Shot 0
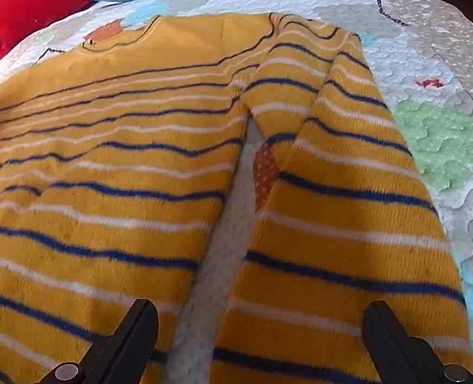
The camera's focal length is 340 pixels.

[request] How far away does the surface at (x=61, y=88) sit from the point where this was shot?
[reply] 347 mm
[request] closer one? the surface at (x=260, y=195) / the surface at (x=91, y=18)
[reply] The surface at (x=260, y=195)
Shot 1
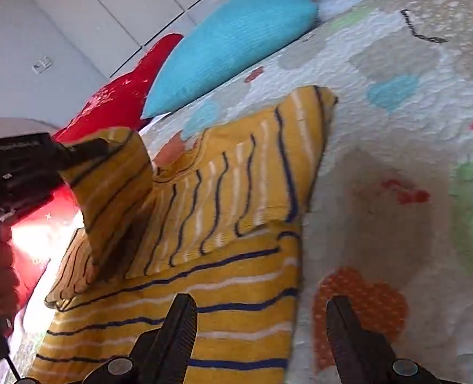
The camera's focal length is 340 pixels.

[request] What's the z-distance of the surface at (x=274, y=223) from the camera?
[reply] 234 mm
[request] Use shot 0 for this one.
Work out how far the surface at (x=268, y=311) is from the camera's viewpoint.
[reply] 122 mm
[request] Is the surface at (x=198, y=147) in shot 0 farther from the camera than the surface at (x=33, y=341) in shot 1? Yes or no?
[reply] No
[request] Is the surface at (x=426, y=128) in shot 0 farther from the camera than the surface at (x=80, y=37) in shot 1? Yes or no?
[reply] No
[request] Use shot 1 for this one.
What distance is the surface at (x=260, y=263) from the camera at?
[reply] 227 mm
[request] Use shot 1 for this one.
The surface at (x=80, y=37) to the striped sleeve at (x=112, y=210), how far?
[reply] 2478 mm
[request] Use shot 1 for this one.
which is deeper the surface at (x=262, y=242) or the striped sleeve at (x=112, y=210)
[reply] The striped sleeve at (x=112, y=210)
